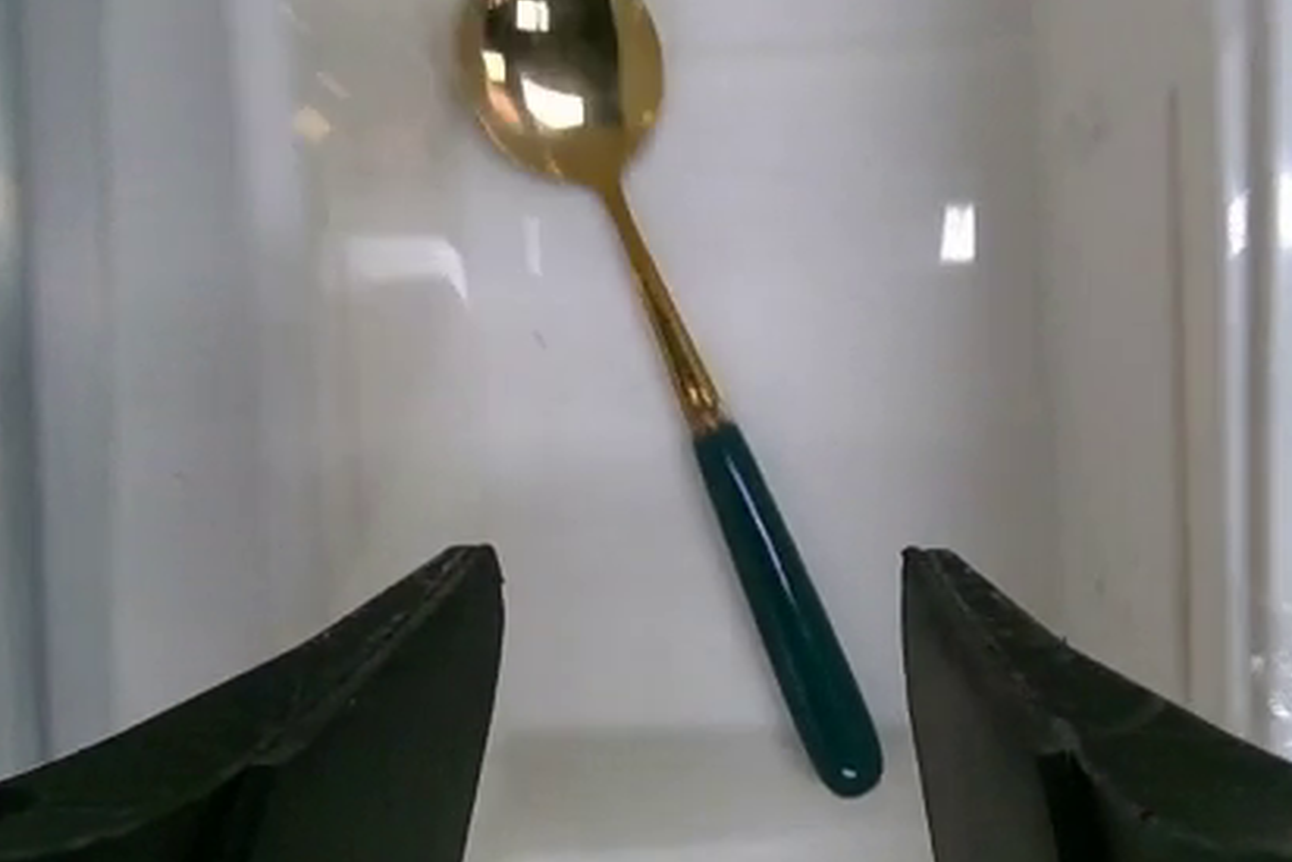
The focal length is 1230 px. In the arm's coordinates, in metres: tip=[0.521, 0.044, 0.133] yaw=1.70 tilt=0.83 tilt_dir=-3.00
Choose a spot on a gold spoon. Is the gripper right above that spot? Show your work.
Gold spoon: pixel (559, 45)
Where the gripper would land: (724, 486)
Offset right in the image ≈ -0.032 m
Offset up in the image ≈ 0.089 m
Image right, in the arm's axes = (cos(yaw), sin(yaw)) = (cos(1.70), sin(1.70)) = (-0.129, 0.992)
Image up, in the arm's axes = (-sin(yaw), cos(yaw)) = (-0.992, -0.129)
Move = offset right * image right + offset up * image up = -0.032 * (-0.129, 0.992) + 0.089 * (-0.992, -0.129) = (-0.084, -0.043) m
Goal = tip + move = (0.521, 0.044) + (-0.084, -0.043) = (0.437, 0.001) m
Length of the move = sqrt((-0.084)^2 + (-0.043)^2) = 0.094 m
Lined up (within 0.02 m)? 0.094 >= 0.02, so no
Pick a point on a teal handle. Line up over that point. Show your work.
Teal handle: pixel (810, 666)
Where the gripper would land: (724, 486)
Offset right in the image ≈ 0.017 m
Offset up in the image ≈ -0.038 m
Image right, in the arm's axes = (cos(yaw), sin(yaw)) = (cos(1.70), sin(1.70)) = (-0.129, 0.992)
Image up, in the arm's axes = (-sin(yaw), cos(yaw)) = (-0.992, -0.129)
Move = offset right * image right + offset up * image up = 0.017 * (-0.129, 0.992) + (-0.038) * (-0.992, -0.129) = (0.036, 0.022) m
Goal = tip + move = (0.521, 0.044) + (0.036, 0.022) = (0.557, 0.066) m
Length of the move = sqrt(0.036^2 + 0.022^2) = 0.042 m
Already lined up (within 0.02 m)? 0.042 >= 0.02, so no
